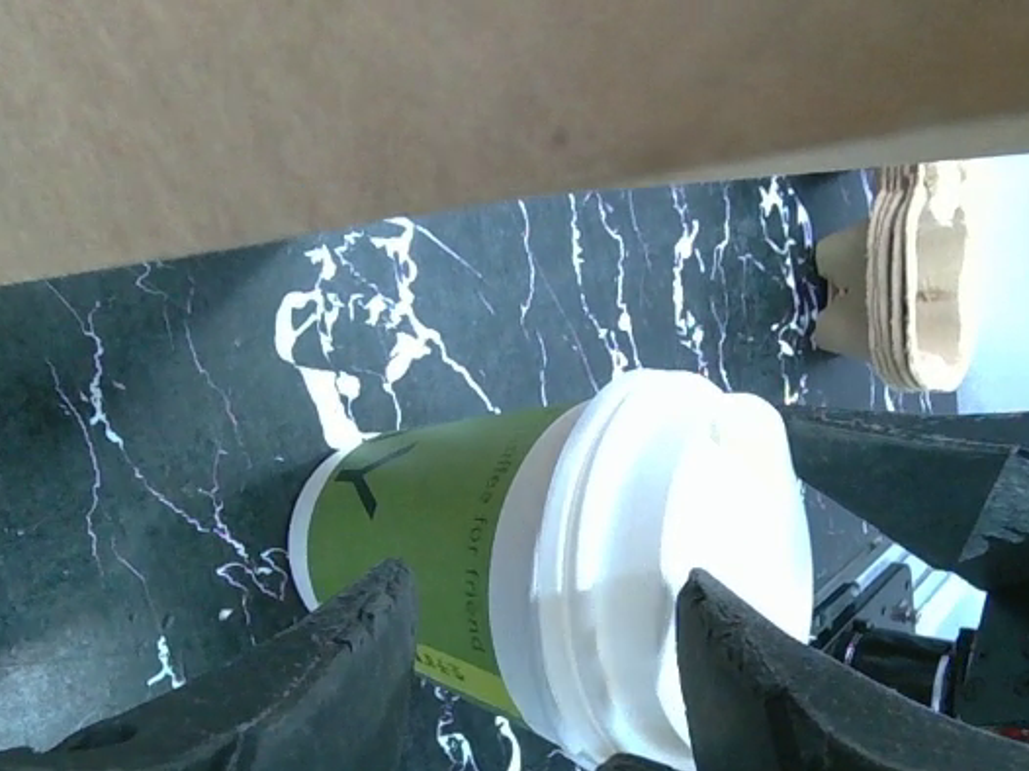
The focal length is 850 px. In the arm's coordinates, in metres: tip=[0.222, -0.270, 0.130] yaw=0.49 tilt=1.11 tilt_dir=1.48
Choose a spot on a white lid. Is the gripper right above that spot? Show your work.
White lid: pixel (671, 490)
Where the gripper would land: (527, 576)
Gap right in the picture ≈ 0.022 m
Gap up in the picture ≈ 0.016 m
Picture right, in the arm's axes = (cos(yaw), sin(yaw)) = (cos(0.49), sin(0.49)) = (0.882, 0.471)
Picture up, in the arm's axes = (-sin(yaw), cos(yaw)) = (-0.471, 0.882)
Move = gap right * picture right + gap up * picture up = 0.022 * (0.882, 0.471) + 0.016 * (-0.471, 0.882) = (0.012, 0.024) m
Goal = tip + move = (0.222, -0.270) + (0.012, 0.024) = (0.234, -0.246) m
Length of the move = sqrt(0.012^2 + 0.024^2) = 0.027 m
Lined up (within 0.02 m)? 0.027 >= 0.02, so no
